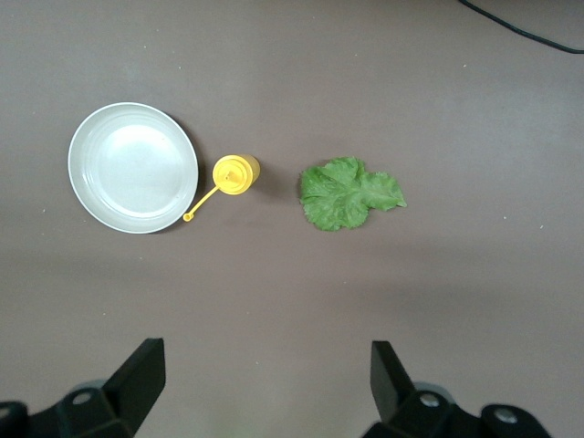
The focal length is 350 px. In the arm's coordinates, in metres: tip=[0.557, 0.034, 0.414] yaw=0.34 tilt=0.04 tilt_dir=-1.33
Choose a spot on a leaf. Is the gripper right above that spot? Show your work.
Leaf: pixel (339, 192)
Spot straight below the gripper: (286, 216)
Gap right in the picture ≈ 0.086 m
Gap up in the picture ≈ 0.040 m
Picture right, in the arm's axes = (cos(yaw), sin(yaw)) = (cos(0.34), sin(0.34)) = (0.943, 0.333)
Picture up, in the arm's axes = (-sin(yaw), cos(yaw)) = (-0.333, 0.943)
Move = gap right · picture right + gap up · picture up = 0.086 · (0.943, 0.333) + 0.040 · (-0.333, 0.943) = (0.068, 0.066) m
Target = tip + move = (0.557, 0.034) + (0.068, 0.066) = (0.625, 0.100) m
Length of the move = √(0.068² + 0.066²) = 0.095 m
Lined up (within 0.02 m)? 0.095 ≥ 0.02, so no
